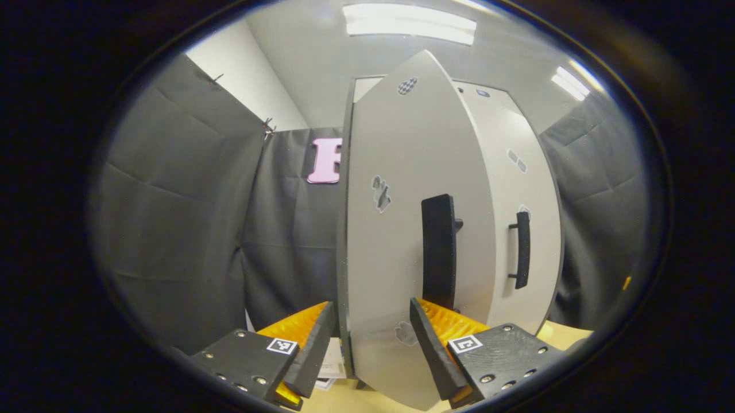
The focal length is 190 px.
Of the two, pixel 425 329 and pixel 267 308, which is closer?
pixel 425 329

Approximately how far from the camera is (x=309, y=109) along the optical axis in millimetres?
2233

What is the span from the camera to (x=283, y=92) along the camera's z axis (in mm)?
1694

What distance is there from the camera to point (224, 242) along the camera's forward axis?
2.138 ft

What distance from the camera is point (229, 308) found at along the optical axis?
1.826 feet

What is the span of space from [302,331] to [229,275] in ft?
2.815

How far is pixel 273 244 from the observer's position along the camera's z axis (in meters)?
0.781

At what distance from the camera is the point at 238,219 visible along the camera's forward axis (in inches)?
29.85

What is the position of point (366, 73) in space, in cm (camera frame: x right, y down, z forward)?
(-2.5, -182.6, 159.7)

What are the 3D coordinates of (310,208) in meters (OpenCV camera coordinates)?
(-0.278, -0.004, 0.851)

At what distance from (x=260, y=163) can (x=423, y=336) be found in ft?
3.825

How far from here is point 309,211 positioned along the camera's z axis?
0.845 metres

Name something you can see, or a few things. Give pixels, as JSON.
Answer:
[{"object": "dark cloth wall", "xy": [184, 218]}]

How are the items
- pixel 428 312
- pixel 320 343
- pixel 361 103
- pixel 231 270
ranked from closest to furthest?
1. pixel 320 343
2. pixel 428 312
3. pixel 361 103
4. pixel 231 270

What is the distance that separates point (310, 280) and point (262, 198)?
21.15 inches

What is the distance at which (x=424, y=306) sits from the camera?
122 mm

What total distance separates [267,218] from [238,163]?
394 mm

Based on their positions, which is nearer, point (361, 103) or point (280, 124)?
point (361, 103)
